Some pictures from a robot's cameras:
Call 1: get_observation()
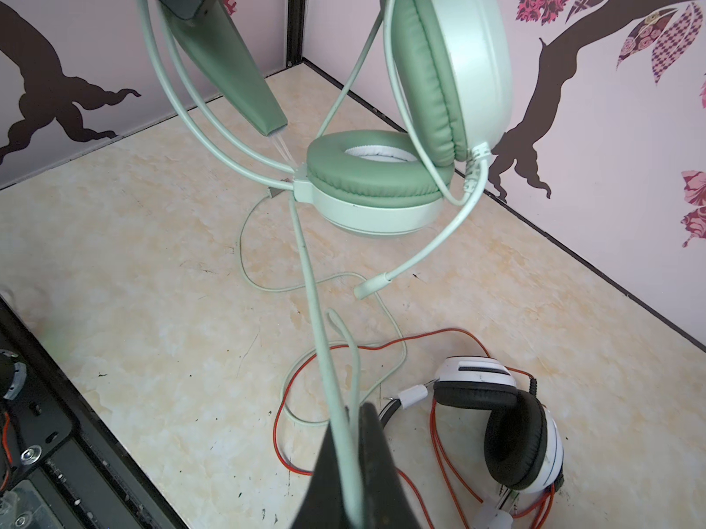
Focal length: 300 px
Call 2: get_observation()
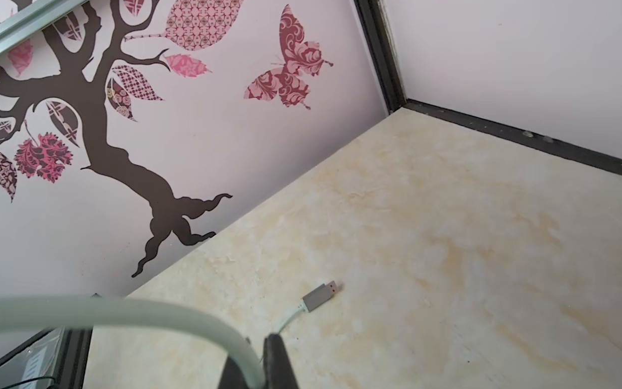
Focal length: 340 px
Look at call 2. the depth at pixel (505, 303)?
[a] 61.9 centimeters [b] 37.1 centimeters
b
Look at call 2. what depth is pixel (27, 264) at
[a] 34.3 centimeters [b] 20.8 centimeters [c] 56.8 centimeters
c
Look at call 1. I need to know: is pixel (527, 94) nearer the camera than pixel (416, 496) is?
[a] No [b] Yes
a
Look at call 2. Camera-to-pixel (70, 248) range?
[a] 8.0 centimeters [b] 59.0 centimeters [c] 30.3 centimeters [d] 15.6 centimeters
b
